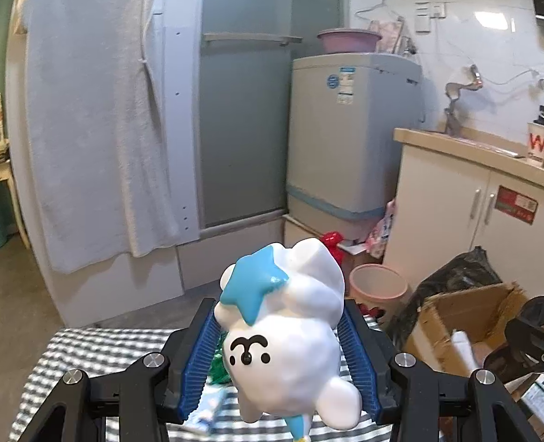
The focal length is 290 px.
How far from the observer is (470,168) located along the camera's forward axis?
75.2 cm

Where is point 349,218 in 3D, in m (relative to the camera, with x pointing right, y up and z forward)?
(0.311, 0.010, 1.124)

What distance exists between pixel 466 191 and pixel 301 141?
0.73 meters

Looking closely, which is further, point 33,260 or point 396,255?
point 33,260

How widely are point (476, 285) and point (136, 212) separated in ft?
3.91

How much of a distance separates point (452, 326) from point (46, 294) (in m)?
1.78

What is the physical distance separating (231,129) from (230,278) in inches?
47.14

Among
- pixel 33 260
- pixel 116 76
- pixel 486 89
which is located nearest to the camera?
pixel 116 76

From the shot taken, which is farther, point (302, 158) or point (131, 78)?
point (302, 158)

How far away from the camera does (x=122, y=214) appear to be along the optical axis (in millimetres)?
981

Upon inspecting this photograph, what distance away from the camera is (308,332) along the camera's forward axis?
0.277 ft

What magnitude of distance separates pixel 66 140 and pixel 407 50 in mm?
1537

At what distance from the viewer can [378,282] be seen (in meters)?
1.10

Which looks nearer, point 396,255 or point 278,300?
point 278,300

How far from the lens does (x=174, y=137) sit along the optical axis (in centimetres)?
106.4

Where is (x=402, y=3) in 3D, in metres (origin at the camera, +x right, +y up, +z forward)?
(0.678, 1.162, 1.075)

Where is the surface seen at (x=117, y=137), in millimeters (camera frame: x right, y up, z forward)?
(-541, 297, 871)

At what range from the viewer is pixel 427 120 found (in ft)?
3.94

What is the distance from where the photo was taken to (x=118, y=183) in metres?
0.93

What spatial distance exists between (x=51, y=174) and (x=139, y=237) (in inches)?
16.72

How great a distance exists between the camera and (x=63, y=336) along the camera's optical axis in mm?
371

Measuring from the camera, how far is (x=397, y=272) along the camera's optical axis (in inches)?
42.96

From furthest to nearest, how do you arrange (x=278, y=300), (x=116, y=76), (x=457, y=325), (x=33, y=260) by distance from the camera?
(x=33, y=260)
(x=116, y=76)
(x=457, y=325)
(x=278, y=300)
